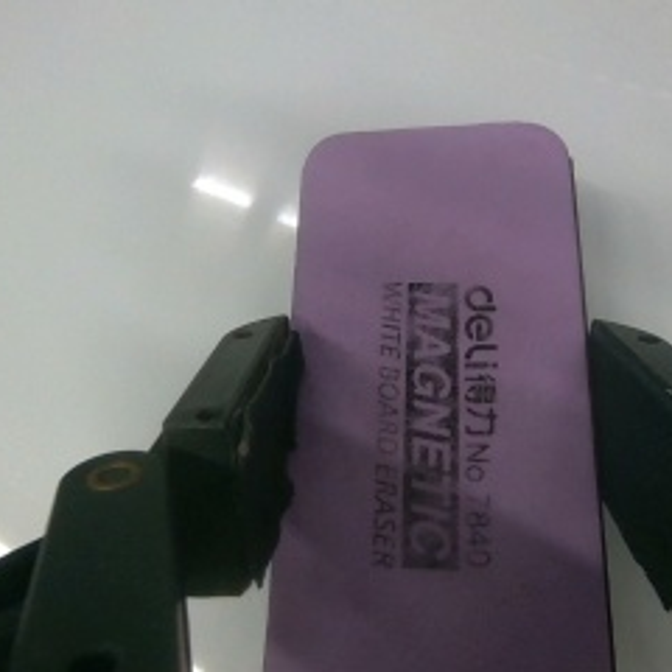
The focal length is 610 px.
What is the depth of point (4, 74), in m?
0.170
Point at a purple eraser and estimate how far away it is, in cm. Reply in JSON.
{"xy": [438, 572], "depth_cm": 8.0}
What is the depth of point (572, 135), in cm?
14.5
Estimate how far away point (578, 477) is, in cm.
8.2
